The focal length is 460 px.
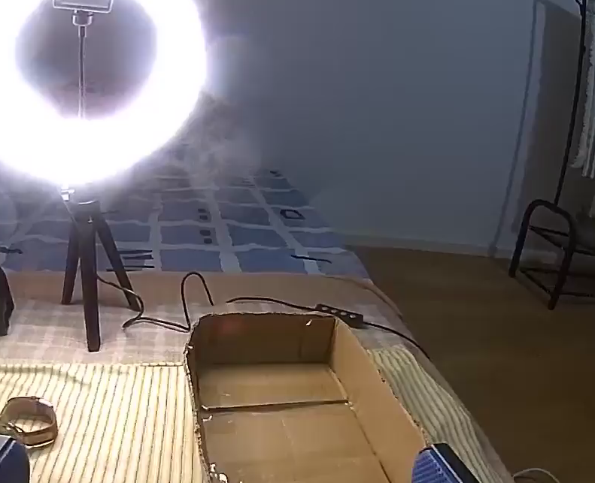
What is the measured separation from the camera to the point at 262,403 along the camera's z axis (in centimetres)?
44.9

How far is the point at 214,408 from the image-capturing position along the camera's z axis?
43.0 cm

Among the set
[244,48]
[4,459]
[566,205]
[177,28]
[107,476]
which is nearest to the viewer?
[4,459]

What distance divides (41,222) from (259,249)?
1.639ft

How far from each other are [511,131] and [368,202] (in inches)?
32.18

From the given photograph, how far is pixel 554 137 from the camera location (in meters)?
2.079

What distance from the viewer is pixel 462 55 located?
6.114ft

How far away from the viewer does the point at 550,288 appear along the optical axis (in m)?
1.876

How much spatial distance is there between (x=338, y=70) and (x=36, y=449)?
1.739 metres

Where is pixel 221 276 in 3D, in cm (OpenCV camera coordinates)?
(-12.3, 5.7, 74.5)

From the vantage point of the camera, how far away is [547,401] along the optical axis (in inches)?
43.39

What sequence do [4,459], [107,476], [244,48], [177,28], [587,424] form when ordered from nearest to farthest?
[4,459]
[107,476]
[177,28]
[587,424]
[244,48]

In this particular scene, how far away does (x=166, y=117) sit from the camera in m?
0.498

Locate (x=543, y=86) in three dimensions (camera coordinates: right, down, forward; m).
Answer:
(1.237, -0.791, 1.983)

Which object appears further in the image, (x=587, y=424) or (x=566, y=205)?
(x=566, y=205)

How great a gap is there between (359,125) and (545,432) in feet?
4.422

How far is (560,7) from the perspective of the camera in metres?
1.860

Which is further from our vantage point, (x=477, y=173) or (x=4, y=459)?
(x=477, y=173)

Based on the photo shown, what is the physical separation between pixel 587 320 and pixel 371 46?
1.426 m

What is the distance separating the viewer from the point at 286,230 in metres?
1.096

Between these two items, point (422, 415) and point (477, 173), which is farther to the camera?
point (477, 173)

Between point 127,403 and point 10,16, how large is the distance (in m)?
0.448

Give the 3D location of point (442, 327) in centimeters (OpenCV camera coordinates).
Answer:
(47.1, 26.1, 141.9)
